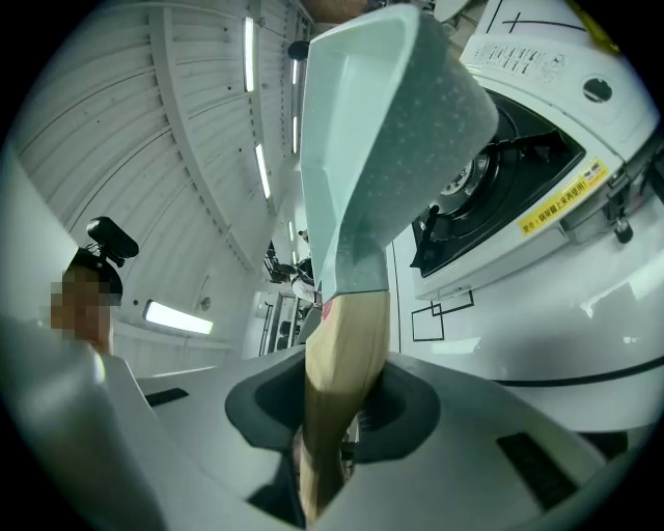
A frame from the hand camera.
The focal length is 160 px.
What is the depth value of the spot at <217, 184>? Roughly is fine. 2.1 m
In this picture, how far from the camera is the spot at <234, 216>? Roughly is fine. 2.9 m
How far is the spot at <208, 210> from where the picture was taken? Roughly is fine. 2.1 m
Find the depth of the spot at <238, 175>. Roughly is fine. 2.7 m
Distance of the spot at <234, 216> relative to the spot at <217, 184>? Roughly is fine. 0.8 m
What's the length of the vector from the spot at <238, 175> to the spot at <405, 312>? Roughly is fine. 3.7 m
